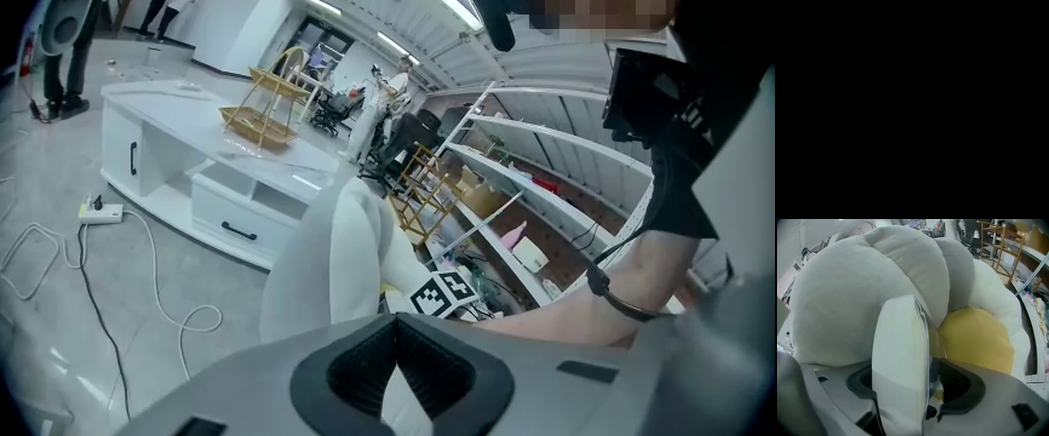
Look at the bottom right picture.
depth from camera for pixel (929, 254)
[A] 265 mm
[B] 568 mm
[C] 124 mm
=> C
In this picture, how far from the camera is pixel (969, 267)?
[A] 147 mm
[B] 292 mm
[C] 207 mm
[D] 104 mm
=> C
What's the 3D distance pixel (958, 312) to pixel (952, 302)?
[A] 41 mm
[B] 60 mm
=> B
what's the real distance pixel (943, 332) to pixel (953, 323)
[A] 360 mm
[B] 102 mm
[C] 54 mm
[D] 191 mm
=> C
